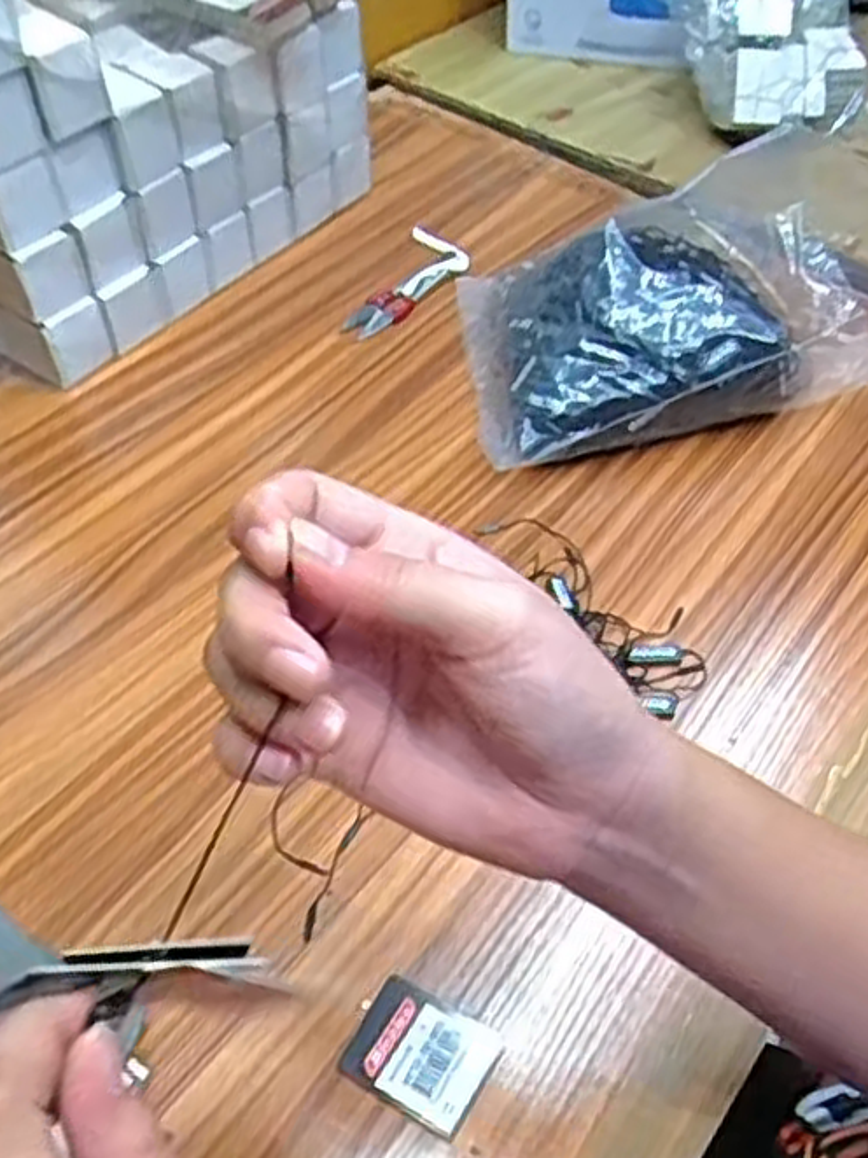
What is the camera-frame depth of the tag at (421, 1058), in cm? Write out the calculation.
Opposite edges: (360, 1021), (481, 1090)
Actual size parallel to the image plane ≈ 5.2 cm
Size in pixels = √((481 − 360)² + (1090 − 1021)²) = 139 px
Focal length ≈ 1080 px
Distance = focal length × actual size ÷ size in pixels = 1080 × 5.2 ÷ 139 = 40.4 cm
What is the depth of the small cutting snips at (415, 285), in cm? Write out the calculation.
Opposite edges: (437, 234), (363, 338)
Actual size parallel to the image plane ≈ 8.3 cm
Size in pixels = √((437 − 363)² + (338 − 234)²) = 128 px
Distance = focal length × actual size ÷ size in pixels = 1080 × 8.3 ÷ 128 = 70.0 cm
